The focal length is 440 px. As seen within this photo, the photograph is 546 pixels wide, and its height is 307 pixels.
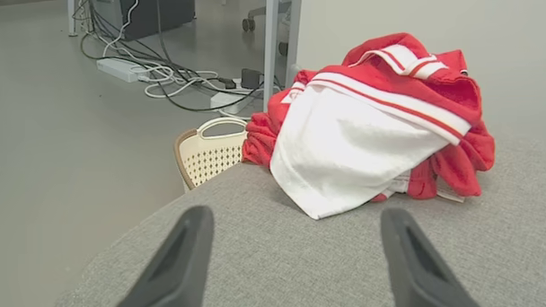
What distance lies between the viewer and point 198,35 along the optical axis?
7.638ft

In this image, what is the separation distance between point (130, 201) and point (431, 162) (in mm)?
835

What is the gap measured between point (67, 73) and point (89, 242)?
1.074 metres

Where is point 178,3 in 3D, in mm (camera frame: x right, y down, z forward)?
(-476, -753, 2317)

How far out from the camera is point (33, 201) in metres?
1.030

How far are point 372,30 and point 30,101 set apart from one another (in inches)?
46.63

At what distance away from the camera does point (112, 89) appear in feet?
5.303

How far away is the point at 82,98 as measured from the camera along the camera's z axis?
154.3cm

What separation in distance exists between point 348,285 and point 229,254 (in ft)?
0.278

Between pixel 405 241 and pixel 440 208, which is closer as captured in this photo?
pixel 405 241

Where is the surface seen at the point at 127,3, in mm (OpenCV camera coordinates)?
(-632, -648, 2009)

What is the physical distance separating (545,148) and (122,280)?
1.375 ft

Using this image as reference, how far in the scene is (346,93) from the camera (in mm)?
340

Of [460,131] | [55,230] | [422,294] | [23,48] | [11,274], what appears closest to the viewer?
[422,294]

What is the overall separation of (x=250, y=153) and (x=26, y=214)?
2.553ft

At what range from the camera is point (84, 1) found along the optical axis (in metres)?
2.079

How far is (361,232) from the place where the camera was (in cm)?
30.9

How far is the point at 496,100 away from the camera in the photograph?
31.13 inches

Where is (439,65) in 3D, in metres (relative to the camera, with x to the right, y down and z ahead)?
(0.120, -0.063, 0.313)

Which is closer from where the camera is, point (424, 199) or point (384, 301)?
point (384, 301)

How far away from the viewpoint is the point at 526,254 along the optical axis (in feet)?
0.923

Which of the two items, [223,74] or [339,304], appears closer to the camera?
[339,304]

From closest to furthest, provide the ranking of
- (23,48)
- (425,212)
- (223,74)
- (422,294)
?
(422,294), (425,212), (223,74), (23,48)
